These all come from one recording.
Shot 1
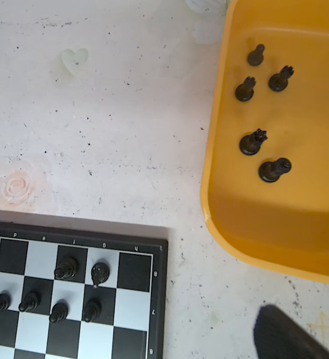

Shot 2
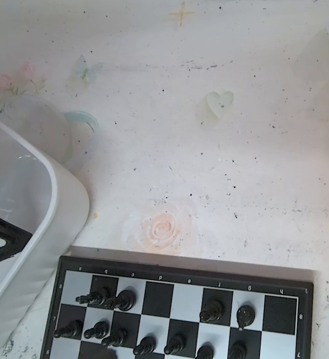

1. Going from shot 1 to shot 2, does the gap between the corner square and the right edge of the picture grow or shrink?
shrink
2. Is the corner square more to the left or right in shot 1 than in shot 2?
left
